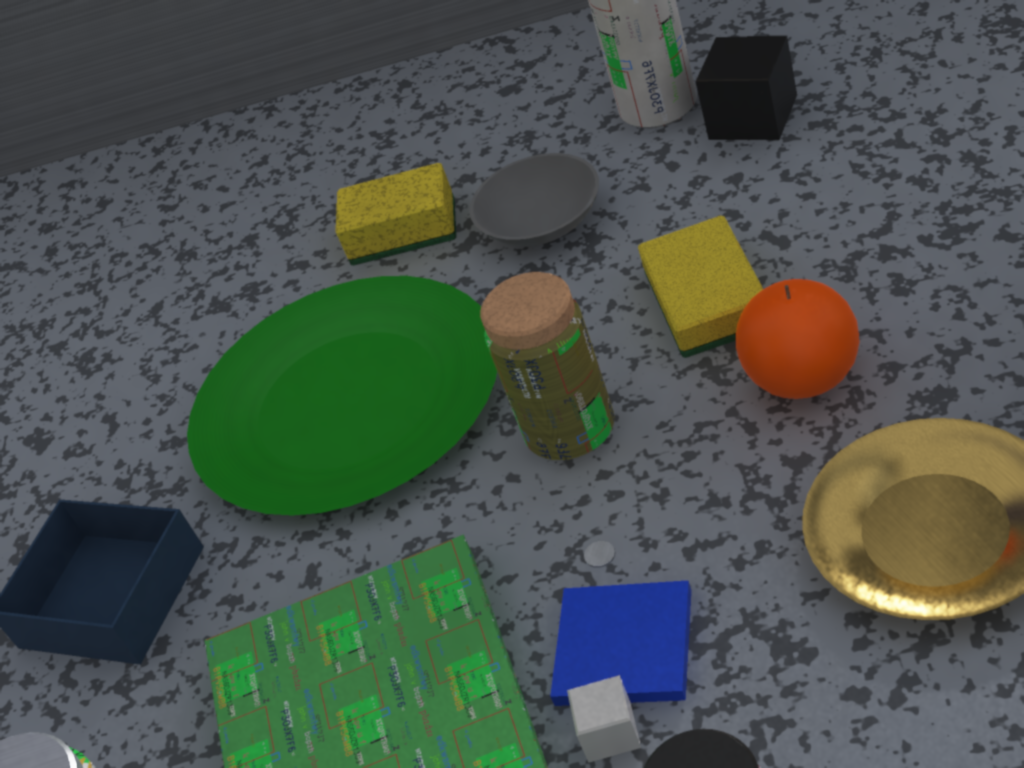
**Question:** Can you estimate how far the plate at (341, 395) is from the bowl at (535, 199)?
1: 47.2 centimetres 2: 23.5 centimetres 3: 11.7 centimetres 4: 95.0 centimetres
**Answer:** 2: 23.5 centimetres

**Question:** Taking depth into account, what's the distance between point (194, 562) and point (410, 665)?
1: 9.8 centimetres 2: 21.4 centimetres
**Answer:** 2: 21.4 centimetres

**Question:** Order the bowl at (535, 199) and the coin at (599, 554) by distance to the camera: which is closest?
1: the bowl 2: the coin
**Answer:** 2: the coin

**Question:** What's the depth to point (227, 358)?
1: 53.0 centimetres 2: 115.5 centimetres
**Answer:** 2: 115.5 centimetres

